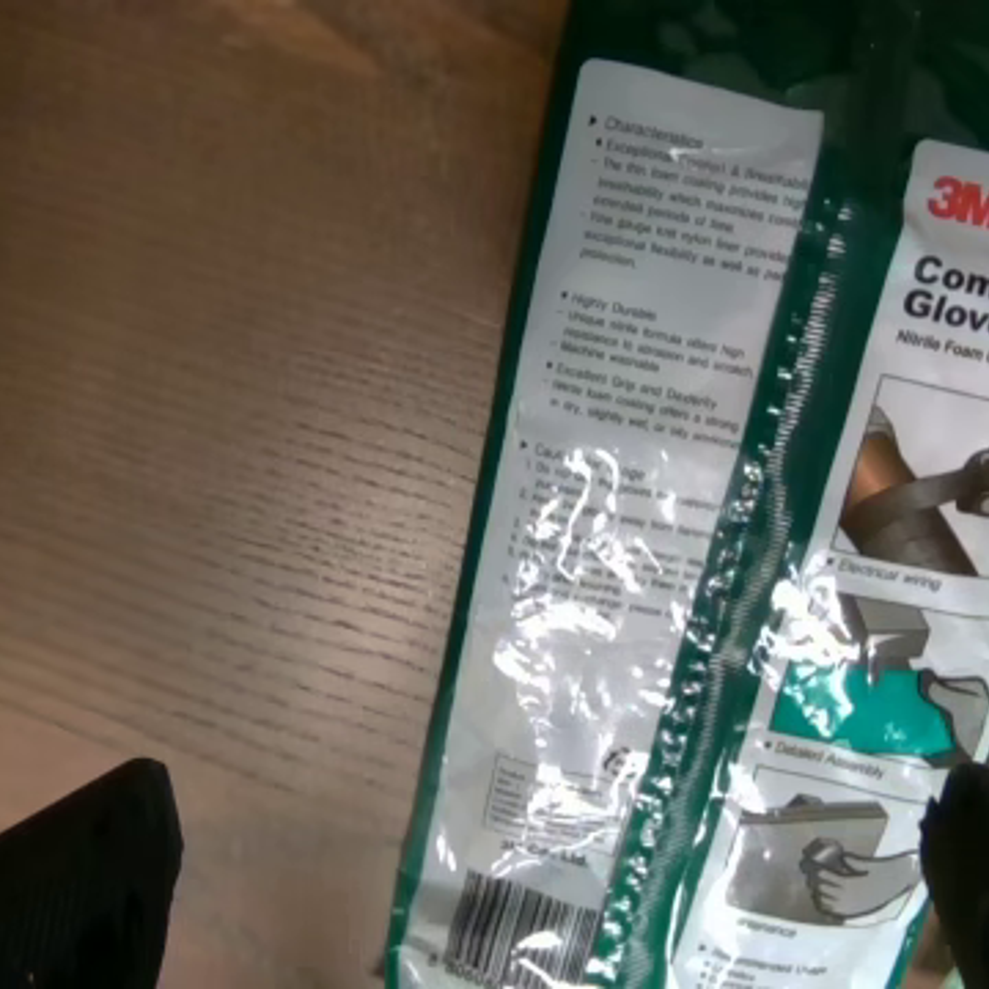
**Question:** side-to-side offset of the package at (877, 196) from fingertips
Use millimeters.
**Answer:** 67 millimeters right, approximately.

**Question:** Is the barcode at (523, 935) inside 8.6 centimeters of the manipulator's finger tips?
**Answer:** no

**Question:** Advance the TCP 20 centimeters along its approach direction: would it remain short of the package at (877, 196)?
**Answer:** no

